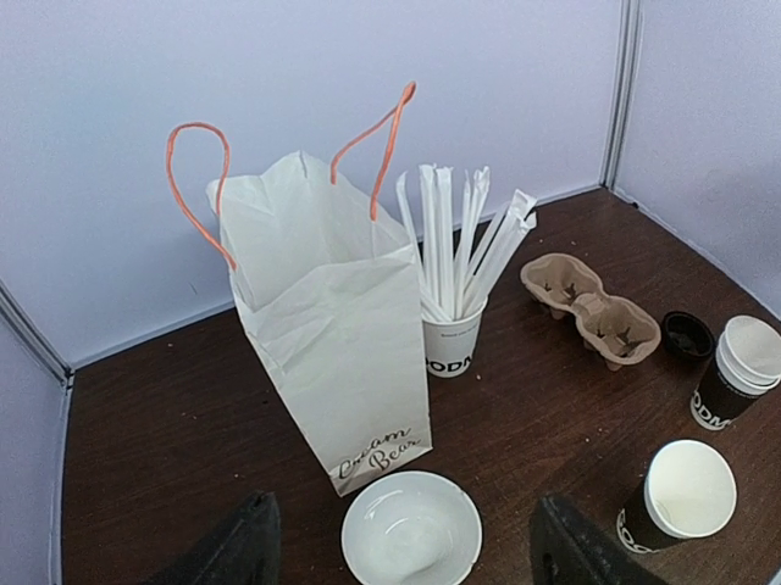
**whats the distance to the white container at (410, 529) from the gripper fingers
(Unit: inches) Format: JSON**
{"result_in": 11.7}

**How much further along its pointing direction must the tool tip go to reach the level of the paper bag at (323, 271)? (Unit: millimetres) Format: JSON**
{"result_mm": 152}

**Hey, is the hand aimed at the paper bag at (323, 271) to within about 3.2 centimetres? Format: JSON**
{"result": false}

